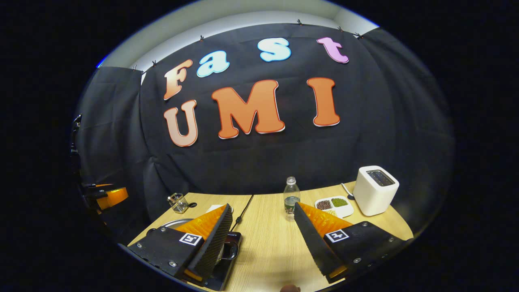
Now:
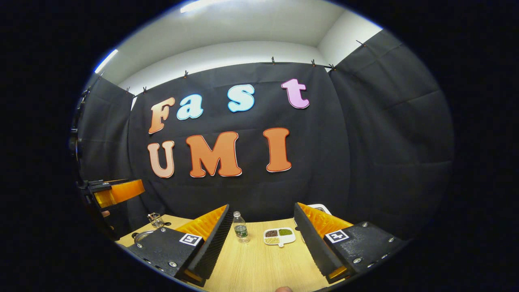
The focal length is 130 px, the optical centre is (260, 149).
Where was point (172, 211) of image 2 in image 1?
[198, 188]
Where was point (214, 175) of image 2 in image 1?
[250, 133]
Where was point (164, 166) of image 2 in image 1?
[185, 132]
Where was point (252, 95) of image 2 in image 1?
[287, 46]
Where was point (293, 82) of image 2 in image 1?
[328, 40]
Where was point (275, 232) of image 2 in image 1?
[328, 204]
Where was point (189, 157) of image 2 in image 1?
[217, 115]
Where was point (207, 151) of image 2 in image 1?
[240, 104]
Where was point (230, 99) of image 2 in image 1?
[262, 50]
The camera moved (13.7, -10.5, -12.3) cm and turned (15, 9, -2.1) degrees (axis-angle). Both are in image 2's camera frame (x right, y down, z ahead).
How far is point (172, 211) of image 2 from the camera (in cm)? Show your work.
In image 1: (198, 188)
Lens distortion: too large to triangulate
Depth ≈ 76.0 cm
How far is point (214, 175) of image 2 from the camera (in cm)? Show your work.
In image 1: (250, 133)
Lens distortion: too large to triangulate
Depth ≈ 77.6 cm
